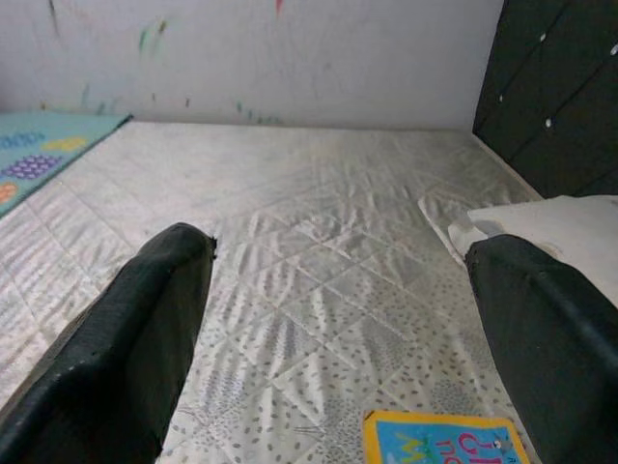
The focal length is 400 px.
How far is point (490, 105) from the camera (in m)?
1.274
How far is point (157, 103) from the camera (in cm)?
142.0
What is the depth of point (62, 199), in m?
0.933
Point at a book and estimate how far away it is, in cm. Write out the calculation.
Location: (445, 440)
Edges: (363, 436), (519, 436)
Size in pixels = 519 - 363 = 156 px
Physical size: about 18.8 cm
Depth = focal length * physical size / size in pixels = 400 * 18.8 / 156 = 48.2 cm
